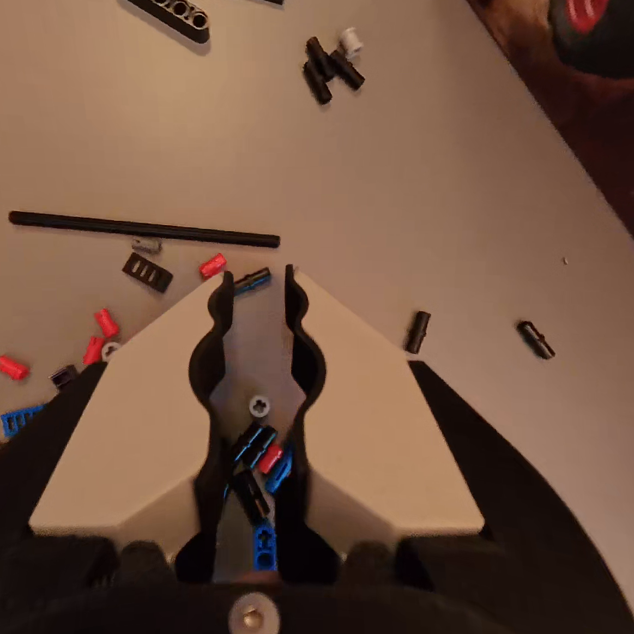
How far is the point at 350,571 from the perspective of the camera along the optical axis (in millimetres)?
59

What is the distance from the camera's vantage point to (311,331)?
0.104 metres

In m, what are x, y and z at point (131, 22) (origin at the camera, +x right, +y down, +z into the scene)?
(-0.071, -0.110, 0.155)

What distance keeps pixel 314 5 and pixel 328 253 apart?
97 mm

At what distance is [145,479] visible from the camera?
0.216 feet

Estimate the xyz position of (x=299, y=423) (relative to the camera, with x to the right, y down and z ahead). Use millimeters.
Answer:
(-4, 20, 81)

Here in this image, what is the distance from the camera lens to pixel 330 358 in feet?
0.315

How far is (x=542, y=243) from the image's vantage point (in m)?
0.187

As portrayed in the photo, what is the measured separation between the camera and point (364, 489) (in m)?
0.070

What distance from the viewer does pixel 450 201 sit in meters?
0.180

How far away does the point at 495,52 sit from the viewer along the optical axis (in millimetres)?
187

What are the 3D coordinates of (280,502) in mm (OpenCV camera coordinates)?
(-15, 67, 158)

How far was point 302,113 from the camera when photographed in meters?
0.169
